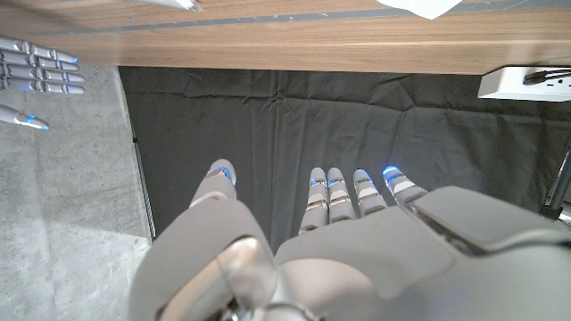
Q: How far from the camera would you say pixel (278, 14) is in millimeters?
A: Pixel (278, 14) sits about 293 mm away.
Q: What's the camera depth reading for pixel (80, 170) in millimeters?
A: Depth: 852 mm.
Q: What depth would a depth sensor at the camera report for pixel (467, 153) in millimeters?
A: That's 540 mm.
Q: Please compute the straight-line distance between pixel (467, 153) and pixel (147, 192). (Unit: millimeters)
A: Estimated: 1379 mm.
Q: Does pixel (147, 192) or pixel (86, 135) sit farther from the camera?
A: Farther: pixel (147, 192)
